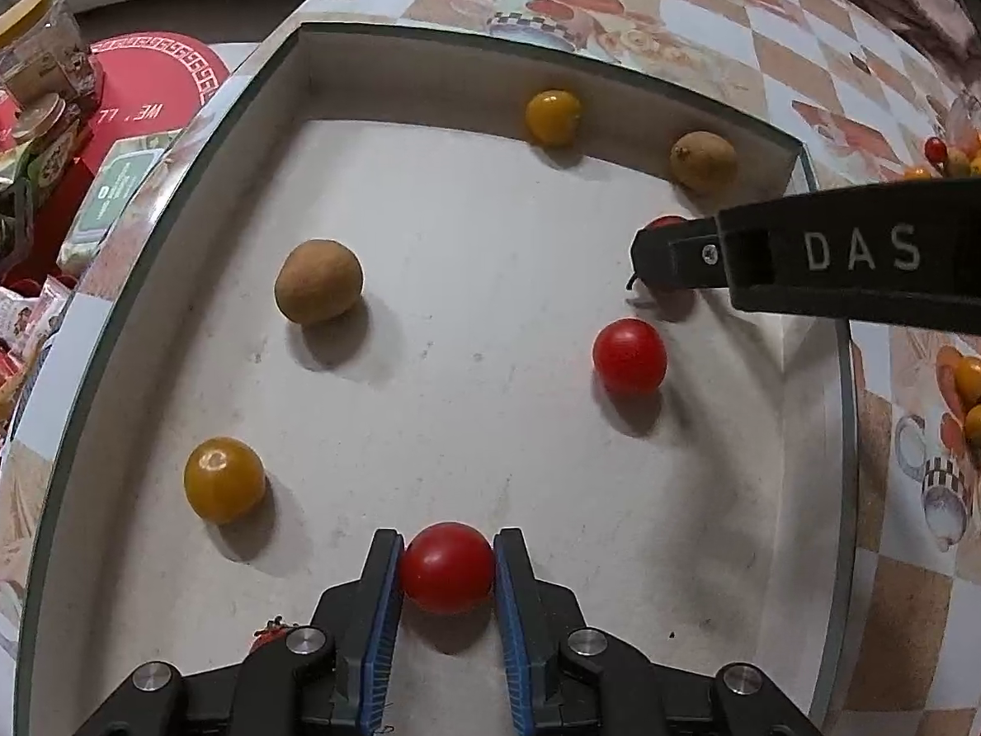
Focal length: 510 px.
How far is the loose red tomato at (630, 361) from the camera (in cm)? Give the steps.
Physical span ~ 2.2 cm
Opposite edges: (623, 317), (636, 397)
Span in pixels = sqrt((636 - 623)**2 + (397 - 317)**2) = 81 px
Distance from the camera = focal length * physical span / span in pixels = 510 * 2.2 / 81 = 13.9 cm
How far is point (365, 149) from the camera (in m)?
0.17
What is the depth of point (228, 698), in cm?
6.7
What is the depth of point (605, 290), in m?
0.16
